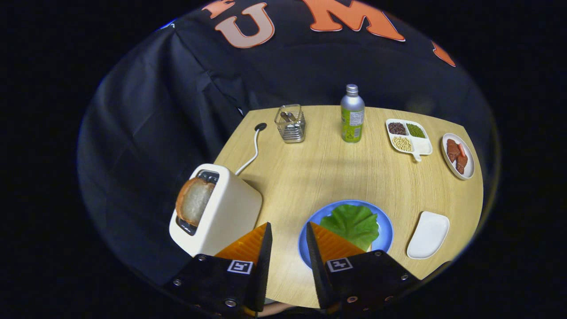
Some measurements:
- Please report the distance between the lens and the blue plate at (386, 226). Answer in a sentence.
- I'd estimate 228 mm.
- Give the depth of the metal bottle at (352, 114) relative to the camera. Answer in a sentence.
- It's about 311 mm away.
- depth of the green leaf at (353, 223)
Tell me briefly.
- Depth: 265 mm.
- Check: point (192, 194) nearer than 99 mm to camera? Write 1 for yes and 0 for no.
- 0
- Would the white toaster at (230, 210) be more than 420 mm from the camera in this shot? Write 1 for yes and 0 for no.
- 0
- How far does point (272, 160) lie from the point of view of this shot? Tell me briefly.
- Around 473 mm.
